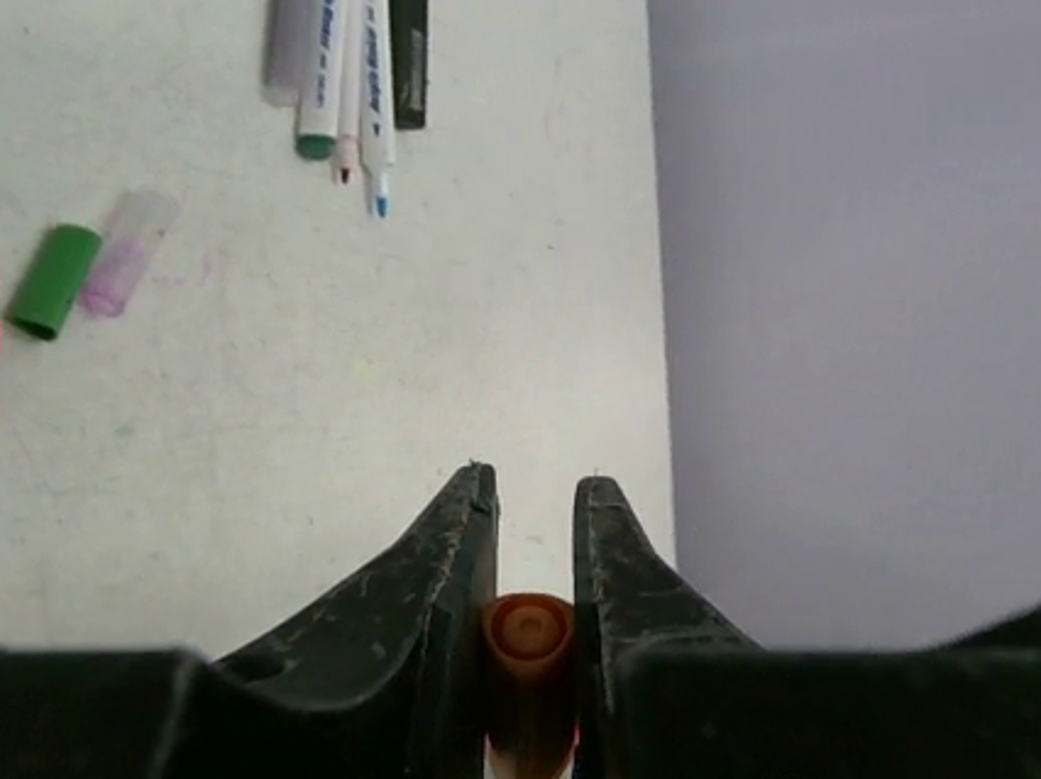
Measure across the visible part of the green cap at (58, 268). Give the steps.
Actual size ≈ 3.1 cm
Opposite edges: (27, 332), (79, 228)
Apparent size = √((79 − 27)² + (332 − 228)²) = 116 px
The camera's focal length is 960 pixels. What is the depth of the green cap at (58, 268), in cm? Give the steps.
Depth = focal length × actual size ÷ apparent size = 960 × 3.1 ÷ 116 = 25.7 cm
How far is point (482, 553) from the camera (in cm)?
11.3
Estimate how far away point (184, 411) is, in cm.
29.6
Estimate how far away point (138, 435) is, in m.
0.279
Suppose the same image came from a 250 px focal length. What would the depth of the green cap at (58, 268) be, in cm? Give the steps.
Depth = focal length × actual size ÷ apparent size = 250 × 3.1 ÷ 116 = 6.7 cm
